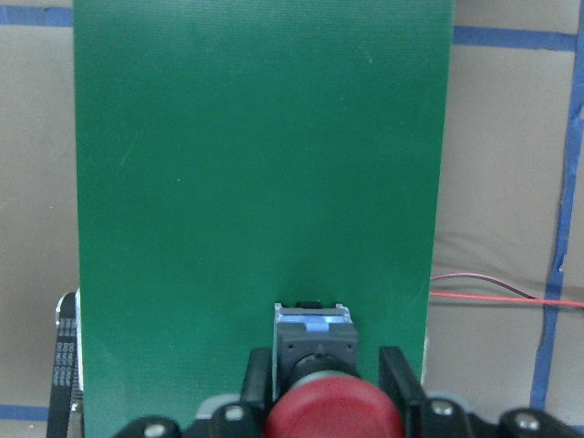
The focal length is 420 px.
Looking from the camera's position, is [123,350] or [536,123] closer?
[123,350]

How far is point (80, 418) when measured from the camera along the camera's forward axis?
190 mm

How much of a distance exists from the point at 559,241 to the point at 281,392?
0.196 meters

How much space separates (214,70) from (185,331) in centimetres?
10.9

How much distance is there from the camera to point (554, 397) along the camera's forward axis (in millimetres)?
265

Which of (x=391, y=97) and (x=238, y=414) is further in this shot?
(x=391, y=97)

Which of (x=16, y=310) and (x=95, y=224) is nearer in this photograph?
(x=95, y=224)

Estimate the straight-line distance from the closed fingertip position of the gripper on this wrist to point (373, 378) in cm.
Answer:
3.6

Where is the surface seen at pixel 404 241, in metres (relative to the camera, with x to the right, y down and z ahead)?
(0.046, 0.009, 0.177)

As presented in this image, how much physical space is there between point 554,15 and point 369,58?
14.2 centimetres

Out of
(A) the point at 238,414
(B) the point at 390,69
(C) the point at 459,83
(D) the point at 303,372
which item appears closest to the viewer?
(A) the point at 238,414

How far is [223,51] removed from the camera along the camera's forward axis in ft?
0.546

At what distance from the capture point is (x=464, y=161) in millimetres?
245

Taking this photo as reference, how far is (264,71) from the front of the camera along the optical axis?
0.168m

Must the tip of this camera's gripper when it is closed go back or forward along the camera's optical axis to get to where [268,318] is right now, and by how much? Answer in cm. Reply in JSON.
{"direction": "forward", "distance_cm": 2.2}

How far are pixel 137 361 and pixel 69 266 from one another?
10.1cm

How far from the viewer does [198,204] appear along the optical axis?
0.573 feet

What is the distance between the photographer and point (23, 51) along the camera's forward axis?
23.7cm

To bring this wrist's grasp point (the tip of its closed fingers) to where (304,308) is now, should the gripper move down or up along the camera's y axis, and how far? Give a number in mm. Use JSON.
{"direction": "up", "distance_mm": 20}

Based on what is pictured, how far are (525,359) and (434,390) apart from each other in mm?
59

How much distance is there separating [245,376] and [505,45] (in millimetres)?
223

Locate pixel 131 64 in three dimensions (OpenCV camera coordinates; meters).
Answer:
(-0.064, -0.061, 0.167)

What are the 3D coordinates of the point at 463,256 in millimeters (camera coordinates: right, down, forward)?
(101, 23, 253)

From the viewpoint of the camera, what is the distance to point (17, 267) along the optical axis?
0.254 meters

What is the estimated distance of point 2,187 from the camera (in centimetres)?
24.7

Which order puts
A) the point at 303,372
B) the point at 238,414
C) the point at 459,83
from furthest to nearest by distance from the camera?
the point at 459,83, the point at 303,372, the point at 238,414

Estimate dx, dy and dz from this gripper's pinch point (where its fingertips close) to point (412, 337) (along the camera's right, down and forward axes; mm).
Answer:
(39, -7, 22)
